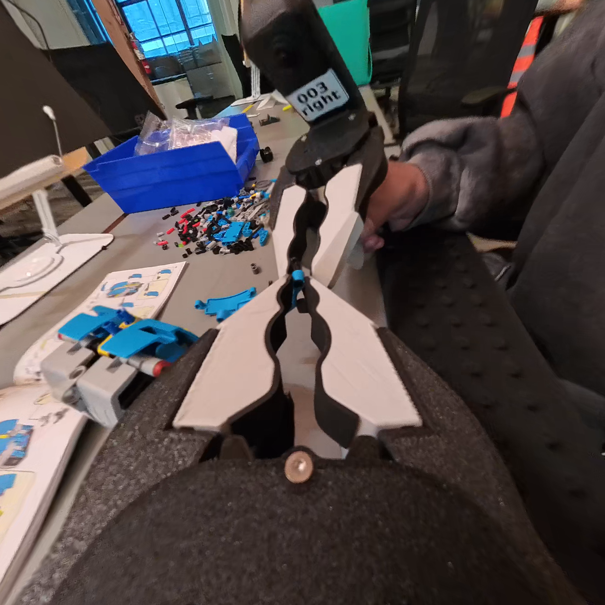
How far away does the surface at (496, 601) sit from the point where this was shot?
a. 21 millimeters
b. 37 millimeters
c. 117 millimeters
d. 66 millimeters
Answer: b
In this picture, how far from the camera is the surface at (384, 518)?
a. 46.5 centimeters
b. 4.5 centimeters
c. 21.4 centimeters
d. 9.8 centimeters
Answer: b
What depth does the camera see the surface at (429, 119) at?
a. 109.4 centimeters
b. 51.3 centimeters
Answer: a
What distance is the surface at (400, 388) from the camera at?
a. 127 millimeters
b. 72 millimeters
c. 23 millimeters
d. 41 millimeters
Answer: b
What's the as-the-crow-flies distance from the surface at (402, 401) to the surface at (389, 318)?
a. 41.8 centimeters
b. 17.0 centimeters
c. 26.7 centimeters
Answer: b
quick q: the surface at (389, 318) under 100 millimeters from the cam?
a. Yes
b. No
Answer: b
